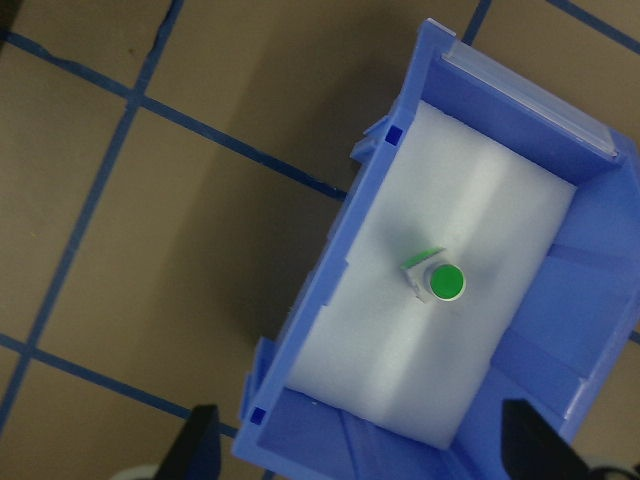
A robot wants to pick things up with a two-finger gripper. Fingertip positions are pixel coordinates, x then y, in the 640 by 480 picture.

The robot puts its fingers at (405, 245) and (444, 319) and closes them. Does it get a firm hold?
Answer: Yes

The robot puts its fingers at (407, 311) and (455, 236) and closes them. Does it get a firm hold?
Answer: No

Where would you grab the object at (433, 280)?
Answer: [[417, 244], [452, 308]]

